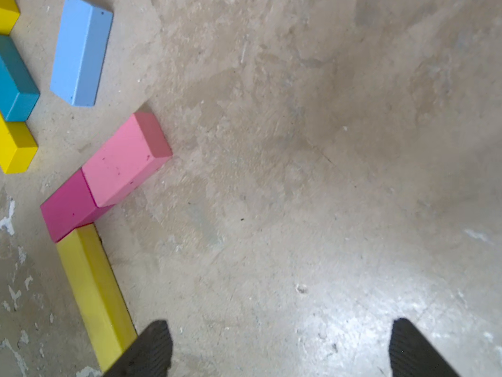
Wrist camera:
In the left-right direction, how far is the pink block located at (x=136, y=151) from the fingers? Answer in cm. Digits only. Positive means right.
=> -8.2
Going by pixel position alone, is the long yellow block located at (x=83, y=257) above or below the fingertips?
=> above
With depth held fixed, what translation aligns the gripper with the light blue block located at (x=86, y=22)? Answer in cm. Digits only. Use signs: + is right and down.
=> (-11.7, -7.0)
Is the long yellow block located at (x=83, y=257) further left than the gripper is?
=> yes
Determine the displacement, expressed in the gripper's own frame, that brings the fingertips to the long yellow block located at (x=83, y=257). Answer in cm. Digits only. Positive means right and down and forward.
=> (-13.2, 6.4, 10.0)
